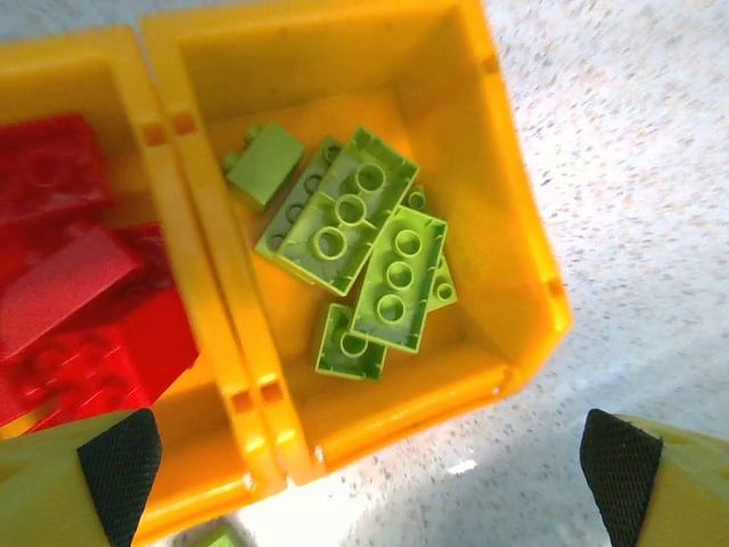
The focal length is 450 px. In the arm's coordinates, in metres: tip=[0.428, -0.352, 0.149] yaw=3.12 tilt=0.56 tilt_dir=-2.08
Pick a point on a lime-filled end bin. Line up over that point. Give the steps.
Lime-filled end bin: pixel (411, 73)
Going straight down, the gripper lands at: (296, 347)
Gap right in the image ≈ 0.049 m
Gap up in the image ≈ 0.131 m
Image right, in the arm's axes = (cos(yaw), sin(yaw)) = (cos(3.12), sin(3.12)) = (-1.000, 0.022)
Image up, in the arm's axes = (-sin(yaw), cos(yaw)) = (-0.022, -1.000)
Move = gap right · image right + gap up · image up = 0.049 · (-1.000, 0.022) + 0.131 · (-0.022, -1.000) = (-0.052, -0.130) m
Target = tip + move = (0.428, -0.352) + (-0.052, -0.130) = (0.376, -0.482) m
Length of the move = √((-0.052)² + (-0.130)²) = 0.140 m
Already lined up (within 0.02 m)? 0.140 ≥ 0.02, so no
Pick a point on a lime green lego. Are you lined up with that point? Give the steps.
Lime green lego: pixel (259, 171)
Going straight down, the gripper lands at: (296, 347)
Gap right in the image ≈ -0.021 m
Gap up in the image ≈ 0.079 m
Image right, in the arm's axes = (cos(yaw), sin(yaw)) = (cos(3.12), sin(3.12)) = (-1.000, 0.022)
Image up, in the arm's axes = (-sin(yaw), cos(yaw)) = (-0.022, -1.000)
Move = gap right · image right + gap up · image up = -0.021 · (-1.000, 0.022) + 0.079 · (-0.022, -1.000) = (0.019, -0.079) m
Target = tip + move = (0.428, -0.352) + (0.019, -0.079) = (0.447, -0.431) m
Length of the move = √(0.019² + (-0.079)²) = 0.081 m
Lined up (within 0.02 m)? 0.081 ≥ 0.02, so no
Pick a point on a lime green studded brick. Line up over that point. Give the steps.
Lime green studded brick: pixel (345, 356)
Going straight down, the gripper lands at: (296, 347)
Gap right in the image ≈ 0.019 m
Gap up in the image ≈ -0.002 m
Image right, in the arm's axes = (cos(yaw), sin(yaw)) = (cos(3.12), sin(3.12)) = (-1.000, 0.022)
Image up, in the arm's axes = (-sin(yaw), cos(yaw)) = (-0.022, -1.000)
Move = gap right · image right + gap up · image up = 0.019 · (-1.000, 0.022) + (-0.002) · (-0.022, -1.000) = (-0.019, 0.002) m
Target = tip + move = (0.428, -0.352) + (-0.019, 0.002) = (0.409, -0.350) m
Length of the move = √((-0.019)² + 0.002²) = 0.019 m
Already lined up (within 0.02 m)? 0.019 < 0.02, so yes
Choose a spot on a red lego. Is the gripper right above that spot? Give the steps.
Red lego: pixel (54, 176)
Going straight down, the gripper lands at: (296, 347)
Gap right in the image ≈ -0.092 m
Gap up in the image ≈ 0.070 m
Image right, in the arm's axes = (cos(yaw), sin(yaw)) = (cos(3.12), sin(3.12)) = (-1.000, 0.022)
Image up, in the arm's axes = (-sin(yaw), cos(yaw)) = (-0.022, -1.000)
Move = gap right · image right + gap up · image up = -0.092 · (-1.000, 0.022) + 0.070 · (-0.022, -1.000) = (0.090, -0.072) m
Target = tip + move = (0.428, -0.352) + (0.090, -0.072) = (0.518, -0.424) m
Length of the move = √(0.090² + (-0.072)²) = 0.115 m
Lined up (within 0.02 m)? 0.115 ≥ 0.02, so no
